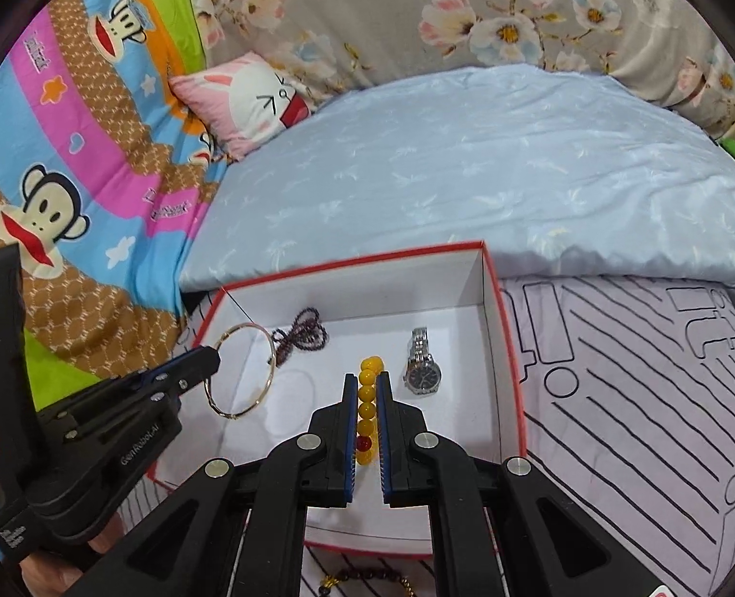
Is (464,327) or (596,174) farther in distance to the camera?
(596,174)

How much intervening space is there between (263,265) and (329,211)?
9.9cm

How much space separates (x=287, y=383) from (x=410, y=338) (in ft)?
0.362

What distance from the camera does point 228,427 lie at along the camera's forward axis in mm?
224

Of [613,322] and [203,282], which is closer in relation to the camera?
[613,322]

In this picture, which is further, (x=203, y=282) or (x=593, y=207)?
(x=203, y=282)

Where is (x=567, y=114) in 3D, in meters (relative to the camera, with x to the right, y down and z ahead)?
(0.387, -0.365, 0.398)

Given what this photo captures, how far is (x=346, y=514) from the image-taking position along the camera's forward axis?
0.506 feet

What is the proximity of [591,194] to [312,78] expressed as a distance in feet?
3.052

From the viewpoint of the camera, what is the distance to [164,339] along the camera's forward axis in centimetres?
34.6

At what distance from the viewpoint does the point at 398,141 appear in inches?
16.93

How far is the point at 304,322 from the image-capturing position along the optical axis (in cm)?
25.7

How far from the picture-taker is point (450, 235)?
0.805 feet

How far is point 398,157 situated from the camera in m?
0.386

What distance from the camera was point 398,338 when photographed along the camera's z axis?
236mm

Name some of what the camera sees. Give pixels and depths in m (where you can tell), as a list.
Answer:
- mat [630,395]
- silver watch [422,362]: 0.188 m
- cartoon-monkey blanket [79,155]

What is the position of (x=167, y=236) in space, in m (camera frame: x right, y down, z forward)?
(-0.329, -0.106, 0.404)

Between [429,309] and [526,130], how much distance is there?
1.171 ft
